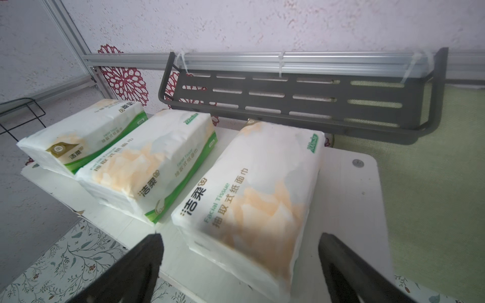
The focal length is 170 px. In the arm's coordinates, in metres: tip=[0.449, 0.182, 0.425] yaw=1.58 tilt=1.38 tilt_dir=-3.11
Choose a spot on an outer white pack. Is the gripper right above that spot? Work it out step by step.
Outer white pack: pixel (240, 219)
Going straight down, the gripper lands at: (242, 249)
Offset right in the picture: about -0.002 m
Offset up in the picture: about 0.016 m
Picture right, in the arm's axes = (cos(yaw), sin(yaw)) = (cos(1.58), sin(1.58)) = (-0.009, 1.000)
Picture up, in the arm's axes = (-sin(yaw), cos(yaw)) = (-1.000, -0.009)
Move = offset right * picture right + offset up * picture up = -0.002 * (-0.009, 1.000) + 0.016 * (-1.000, -0.009) = (-0.016, -0.002) m
New position = tip + move = (0.449, 0.182) + (-0.016, -0.002) = (0.433, 0.180) m
Distance to move = sqrt((-0.016)^2 + (-0.002)^2) = 0.016 m
Lined up (within 0.02 m)? 0.016 < 0.02, so yes
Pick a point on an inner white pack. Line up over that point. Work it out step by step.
Inner white pack: pixel (139, 175)
Going straight down, the gripper lands at: (242, 249)
Offset right in the picture: about -0.097 m
Offset up in the picture: about 0.066 m
Picture right, in the arm's axes = (cos(yaw), sin(yaw)) = (cos(1.58), sin(1.58)) = (-0.009, 1.000)
Picture up, in the arm's axes = (-sin(yaw), cos(yaw)) = (-1.000, -0.009)
Move = offset right * picture right + offset up * picture up = -0.097 * (-0.009, 1.000) + 0.066 * (-1.000, -0.009) = (-0.065, -0.098) m
New position = tip + move = (0.449, 0.182) + (-0.065, -0.098) = (0.384, 0.084) m
Distance to move = sqrt((-0.065)^2 + (-0.098)^2) = 0.118 m
Lined up to begin with (within 0.02 m)? 0.118 >= 0.02, so no
